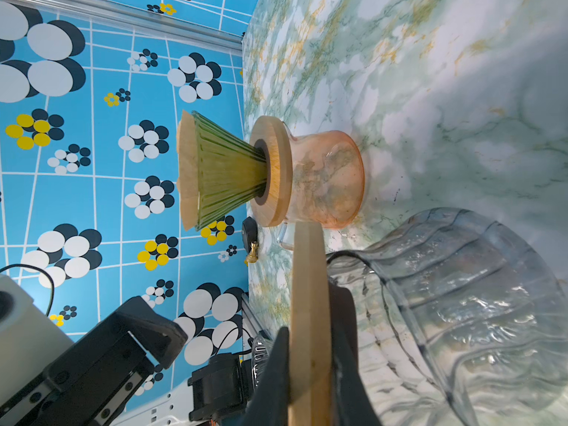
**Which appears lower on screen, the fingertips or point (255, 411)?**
Point (255, 411)

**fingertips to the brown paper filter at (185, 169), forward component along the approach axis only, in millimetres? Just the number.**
102

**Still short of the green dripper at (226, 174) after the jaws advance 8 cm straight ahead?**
Yes

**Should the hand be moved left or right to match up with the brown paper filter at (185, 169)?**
left

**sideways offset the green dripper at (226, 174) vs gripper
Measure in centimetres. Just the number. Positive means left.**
+5.9

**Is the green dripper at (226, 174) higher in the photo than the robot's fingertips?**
Yes

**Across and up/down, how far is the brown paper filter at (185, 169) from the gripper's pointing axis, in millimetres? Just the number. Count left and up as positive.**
(+82, +26)

